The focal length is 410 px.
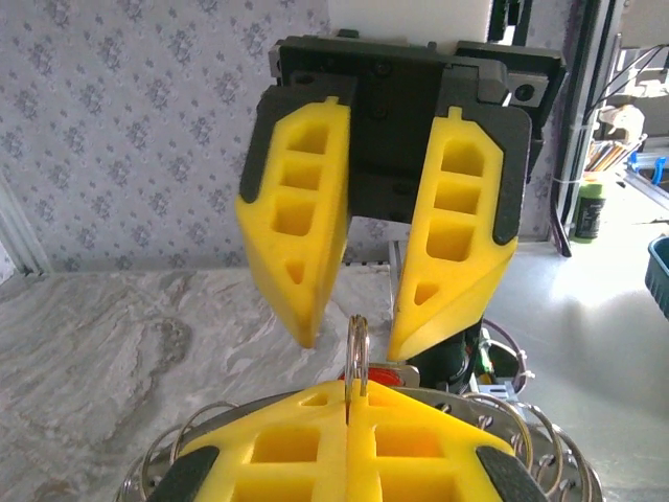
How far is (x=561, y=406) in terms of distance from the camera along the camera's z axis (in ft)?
1.457

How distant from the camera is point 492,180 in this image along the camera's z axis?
0.343 ft

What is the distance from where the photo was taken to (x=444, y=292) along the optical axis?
9.6 cm

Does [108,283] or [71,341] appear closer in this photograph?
[71,341]

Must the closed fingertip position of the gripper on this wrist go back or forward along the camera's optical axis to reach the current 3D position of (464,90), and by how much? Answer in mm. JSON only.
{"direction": "forward", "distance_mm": 22}

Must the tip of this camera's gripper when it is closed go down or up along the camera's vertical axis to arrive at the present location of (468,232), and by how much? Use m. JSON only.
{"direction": "up", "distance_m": 0.040}

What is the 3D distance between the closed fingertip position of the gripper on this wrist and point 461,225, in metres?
0.051

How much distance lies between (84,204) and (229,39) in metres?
0.429

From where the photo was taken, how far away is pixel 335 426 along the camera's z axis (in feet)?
0.228

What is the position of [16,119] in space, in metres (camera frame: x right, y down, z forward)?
(-0.560, -0.228, 0.702)

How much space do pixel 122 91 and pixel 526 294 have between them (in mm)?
719

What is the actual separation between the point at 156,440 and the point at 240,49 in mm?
550

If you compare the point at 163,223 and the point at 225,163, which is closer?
the point at 225,163

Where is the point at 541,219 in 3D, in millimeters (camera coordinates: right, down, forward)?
(362, -58, 730)

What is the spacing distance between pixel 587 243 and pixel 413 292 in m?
0.740

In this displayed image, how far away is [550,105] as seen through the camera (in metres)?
0.132

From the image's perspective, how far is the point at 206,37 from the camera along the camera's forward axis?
0.621 metres

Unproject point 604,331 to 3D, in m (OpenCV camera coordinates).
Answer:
(0.348, 0.104, 0.533)

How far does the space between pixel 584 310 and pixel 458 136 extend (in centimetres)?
56.9

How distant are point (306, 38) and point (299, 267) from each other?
0.078 m

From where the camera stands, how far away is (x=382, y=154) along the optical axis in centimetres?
14.8

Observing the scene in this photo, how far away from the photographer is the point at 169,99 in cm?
67.3

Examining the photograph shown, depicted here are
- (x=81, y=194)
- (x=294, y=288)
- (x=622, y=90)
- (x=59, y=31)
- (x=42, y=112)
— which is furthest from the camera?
(x=81, y=194)

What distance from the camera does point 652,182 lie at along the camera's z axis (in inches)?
35.64

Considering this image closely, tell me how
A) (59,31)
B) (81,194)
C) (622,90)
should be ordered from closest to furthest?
(622,90) → (59,31) → (81,194)

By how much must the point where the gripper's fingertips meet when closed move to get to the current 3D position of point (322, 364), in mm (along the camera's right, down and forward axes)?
(-23, 109, 432)

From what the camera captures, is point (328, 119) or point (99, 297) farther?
point (99, 297)
